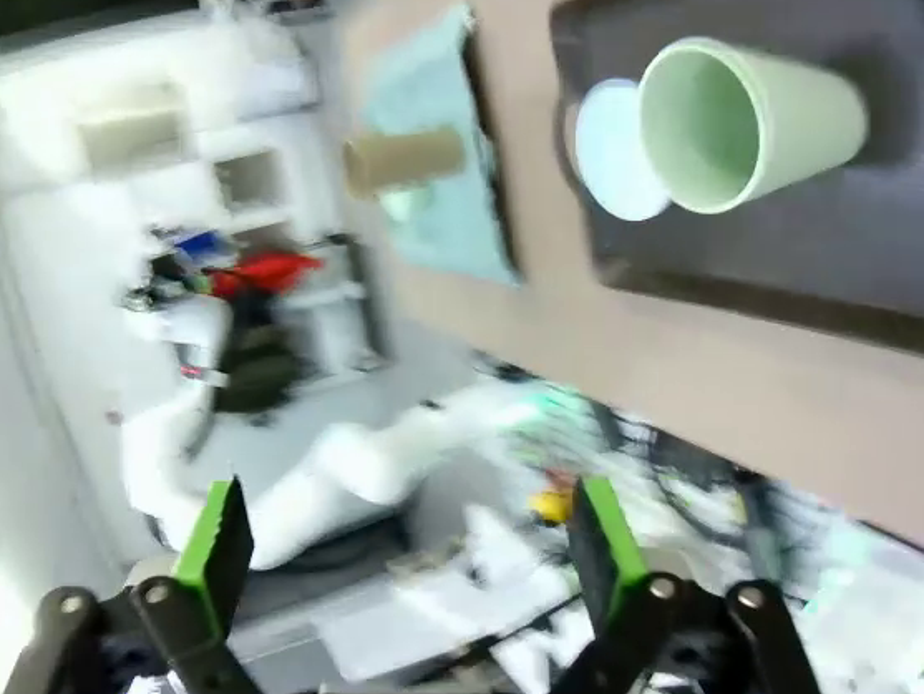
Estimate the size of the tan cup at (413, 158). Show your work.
Real size ≈ 16.3 cm
Edge pixels: (345, 170), (463, 151)
Size in the image = √((463 - 345)² + (170 - 151)²) = 120 px
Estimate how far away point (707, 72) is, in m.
0.28
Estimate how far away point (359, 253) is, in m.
4.14
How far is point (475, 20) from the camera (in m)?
0.67
